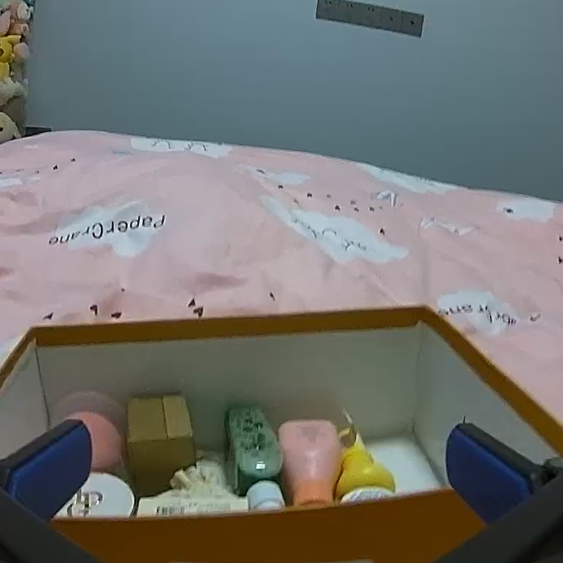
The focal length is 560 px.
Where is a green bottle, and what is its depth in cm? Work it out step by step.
Location: (254, 443)
Edges: (227, 450), (278, 447)
Span in the image = sqrt((278 - 227)^2 + (450 - 447)^2) = 51 px
Real span: about 3.4 cm
Distance = focal length * real span / span in the image = 560 * 3.4 / 51 = 37.3 cm
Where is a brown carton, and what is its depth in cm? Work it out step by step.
Location: (159, 439)
Edges: (125, 446), (194, 443)
Span in the image = sqrt((194 - 125)^2 + (446 - 443)^2) = 69 px
Real span: about 4.4 cm
Distance = focal length * real span / span in the image = 560 * 4.4 / 69 = 35.7 cm
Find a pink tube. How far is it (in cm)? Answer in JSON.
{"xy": [313, 458], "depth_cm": 35.0}
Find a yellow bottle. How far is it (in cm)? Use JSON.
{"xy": [362, 471], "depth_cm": 34.2}
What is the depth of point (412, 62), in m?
2.02
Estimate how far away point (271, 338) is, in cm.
39.6
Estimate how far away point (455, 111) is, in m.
2.08
